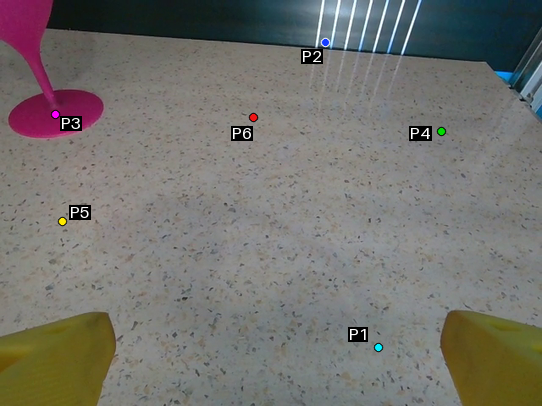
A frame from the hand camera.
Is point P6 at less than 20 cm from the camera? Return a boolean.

False

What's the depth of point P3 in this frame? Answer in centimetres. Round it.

Looks like 28 cm.

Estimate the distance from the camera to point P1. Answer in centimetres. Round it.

Roughly 17 cm.

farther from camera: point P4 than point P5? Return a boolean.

True

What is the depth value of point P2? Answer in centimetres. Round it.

The camera is 42 cm from point P2.

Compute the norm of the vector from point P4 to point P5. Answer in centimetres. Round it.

approx 32 cm

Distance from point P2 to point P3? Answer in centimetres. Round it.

Close to 32 cm.

